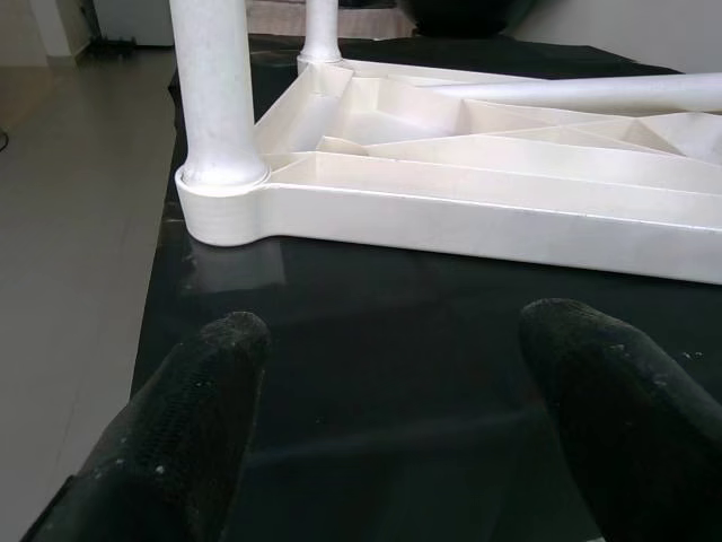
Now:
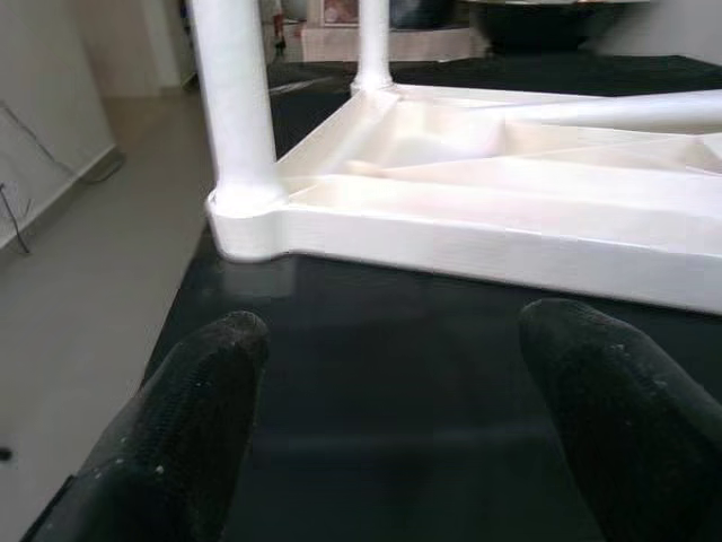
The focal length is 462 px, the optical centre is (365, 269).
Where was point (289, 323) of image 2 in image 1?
[290, 313]
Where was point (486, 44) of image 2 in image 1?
[413, 25]
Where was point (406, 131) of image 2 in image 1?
[363, 108]
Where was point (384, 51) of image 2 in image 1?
[333, 25]
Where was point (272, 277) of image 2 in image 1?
[258, 262]
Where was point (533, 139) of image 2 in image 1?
[491, 118]
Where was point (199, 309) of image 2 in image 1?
[181, 303]
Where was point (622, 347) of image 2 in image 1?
on the gripper
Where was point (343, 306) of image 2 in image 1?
[345, 291]
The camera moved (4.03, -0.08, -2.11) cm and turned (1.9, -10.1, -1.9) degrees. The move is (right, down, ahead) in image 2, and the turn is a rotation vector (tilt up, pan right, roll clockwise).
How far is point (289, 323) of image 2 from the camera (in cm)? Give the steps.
Same point in image 1: (290, 313)
Lens distortion: small
With the camera's turn undone = (290, 313) rotated by (-1.9, 10.1, 1.9) degrees = (370, 327)
Disparity in x = 370 - 289 = 81 px
Pixels from centre = 370 - 365 = 5 px
Depth = (focal length * move right - pixels from centre * move ahead) / disparity = (462 * 4.03 - 5 * (-2.11)) / 81 = (1861.86 - (-10.55)) / 81 = 1872.41 / 81 = 23.1 cm
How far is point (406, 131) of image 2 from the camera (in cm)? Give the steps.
Same point in image 1: (363, 108)
Lens distortion: small
With the camera's turn undone = (363, 108) rotated by (-1.9, 10.1, 1.9) degrees = (450, 124)
Disparity in x = 450 - 406 = 44 px
Pixels from centre = 450 - 365 = 85 px
Depth = (focal length * move right - pixels from centre * move ahead) / disparity = (462 * 4.03 - 85 * (-2.11)) / 44 = (1861.86 - (-179.35)) / 44 = 2041.21 / 44 = 46.4 cm
